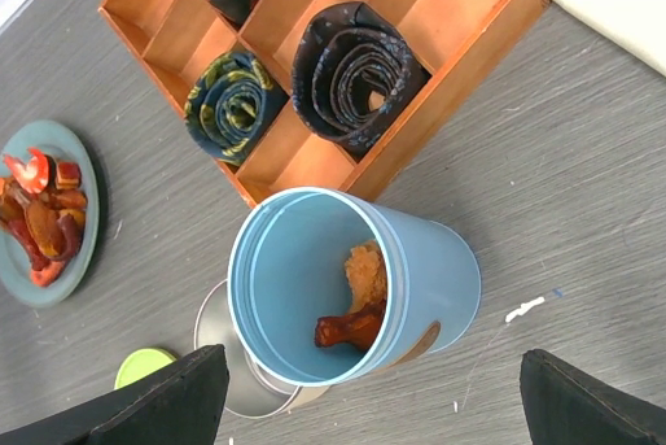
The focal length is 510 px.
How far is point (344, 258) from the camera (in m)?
0.38
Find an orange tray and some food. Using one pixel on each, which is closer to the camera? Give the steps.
Orange tray: at (459, 26), depth ≈ 38.0 cm
Food: at (42, 208), depth ≈ 55.9 cm
Depths: 38.0 < 55.9
Closer: orange tray
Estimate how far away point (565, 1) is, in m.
0.34
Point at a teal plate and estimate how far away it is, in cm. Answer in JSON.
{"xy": [51, 136], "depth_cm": 58.5}
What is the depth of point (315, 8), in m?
0.44
